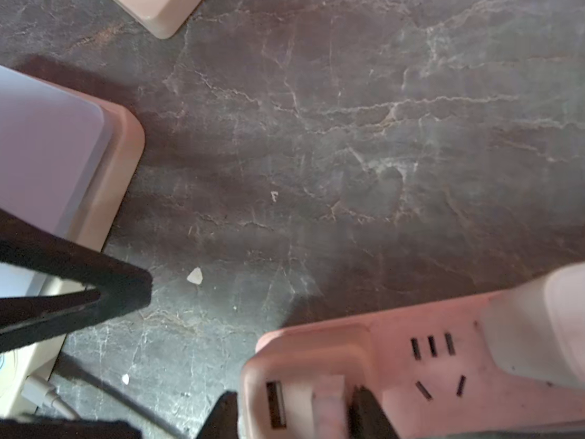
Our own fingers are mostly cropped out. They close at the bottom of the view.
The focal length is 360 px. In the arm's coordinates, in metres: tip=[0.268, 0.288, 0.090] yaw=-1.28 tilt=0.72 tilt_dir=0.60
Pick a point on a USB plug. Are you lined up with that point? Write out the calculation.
USB plug: at (327, 397)
Where the gripper would land if it went straight down: (296, 408)
Error right in the image ~ 0.011 m
Error up in the image ~ 0.007 m
Image right, in the arm's axes = (cos(yaw), sin(yaw)) = (cos(-1.28), sin(-1.28)) = (0.287, -0.958)
Image up, in the arm's axes = (-sin(yaw), cos(yaw)) = (0.958, 0.287)
Move = error right * image right + error up * image up = 0.011 * (0.287, -0.958) + 0.007 * (0.958, 0.287) = (0.010, -0.009) m
Goal = tip + move = (0.268, 0.288) + (0.010, -0.009) = (0.278, 0.279) m
Distance to move = sqrt(0.010**2 + (-0.009)**2) = 0.013 m
Lined up (within 0.02 m)? 0.013 < 0.02, so yes
